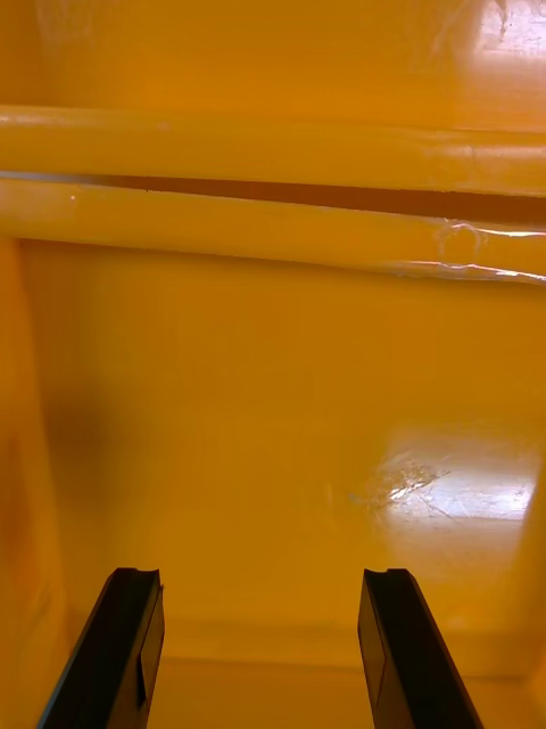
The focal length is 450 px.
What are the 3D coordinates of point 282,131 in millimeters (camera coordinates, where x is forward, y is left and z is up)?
(110, -5, 57)

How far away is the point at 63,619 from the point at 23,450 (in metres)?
0.120

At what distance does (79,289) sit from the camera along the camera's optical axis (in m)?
0.190

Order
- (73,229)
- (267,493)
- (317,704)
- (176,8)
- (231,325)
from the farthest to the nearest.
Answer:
(317,704) > (267,493) > (231,325) > (176,8) > (73,229)

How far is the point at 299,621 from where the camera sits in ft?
0.889

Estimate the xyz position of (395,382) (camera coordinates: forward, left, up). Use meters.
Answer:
(0.208, -0.061, -0.008)

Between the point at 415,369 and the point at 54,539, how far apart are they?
0.682ft

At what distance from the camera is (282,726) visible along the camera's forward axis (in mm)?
261

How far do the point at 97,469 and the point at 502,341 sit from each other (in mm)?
204

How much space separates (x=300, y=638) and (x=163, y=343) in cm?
20.7

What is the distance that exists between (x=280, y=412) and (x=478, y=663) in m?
0.226

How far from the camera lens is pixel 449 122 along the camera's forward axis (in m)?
0.165

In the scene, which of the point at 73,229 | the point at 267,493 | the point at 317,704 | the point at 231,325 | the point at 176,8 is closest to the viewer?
the point at 73,229

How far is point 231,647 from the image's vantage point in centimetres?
28.1

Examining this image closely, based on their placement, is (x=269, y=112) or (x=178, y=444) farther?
(x=178, y=444)

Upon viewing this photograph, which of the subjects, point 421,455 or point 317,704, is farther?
point 317,704

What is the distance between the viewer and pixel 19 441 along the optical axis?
0.662ft

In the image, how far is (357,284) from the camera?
189mm

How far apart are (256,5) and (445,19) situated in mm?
65

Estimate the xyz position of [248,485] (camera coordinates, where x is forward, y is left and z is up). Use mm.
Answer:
(232, 8, -63)

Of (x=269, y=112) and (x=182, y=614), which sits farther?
(x=182, y=614)

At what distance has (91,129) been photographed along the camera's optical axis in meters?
0.108

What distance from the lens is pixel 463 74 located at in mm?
159
